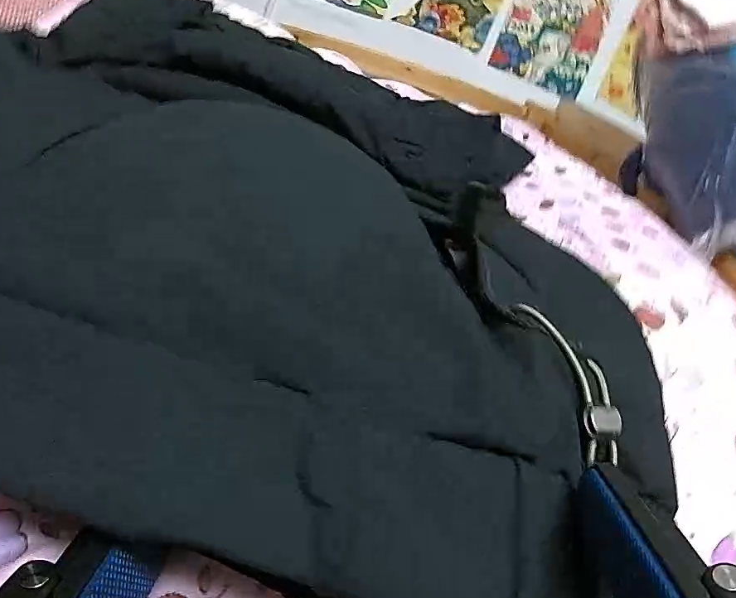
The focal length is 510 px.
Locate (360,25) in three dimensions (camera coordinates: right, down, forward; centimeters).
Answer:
(-1.9, -67.9, 114.0)

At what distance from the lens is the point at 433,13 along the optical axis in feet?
3.675

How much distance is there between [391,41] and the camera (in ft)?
3.813

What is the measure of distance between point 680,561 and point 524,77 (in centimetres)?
134.1

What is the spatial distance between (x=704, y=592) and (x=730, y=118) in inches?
24.81

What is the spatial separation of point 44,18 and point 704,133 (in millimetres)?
786

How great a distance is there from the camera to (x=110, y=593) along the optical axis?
6.8cm

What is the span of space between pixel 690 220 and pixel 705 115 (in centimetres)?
14.0

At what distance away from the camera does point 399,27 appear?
114.3 cm

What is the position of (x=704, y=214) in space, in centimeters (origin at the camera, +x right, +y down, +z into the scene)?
(39.5, -10.5, 50.4)

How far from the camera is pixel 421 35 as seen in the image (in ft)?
3.776

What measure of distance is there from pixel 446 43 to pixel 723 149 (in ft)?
2.784

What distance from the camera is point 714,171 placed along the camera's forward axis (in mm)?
491

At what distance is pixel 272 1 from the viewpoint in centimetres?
110.3

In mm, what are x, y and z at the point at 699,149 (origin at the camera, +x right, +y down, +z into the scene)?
(399, -188, 508)

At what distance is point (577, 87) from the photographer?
47.42 inches

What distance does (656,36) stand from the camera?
60.0 centimetres
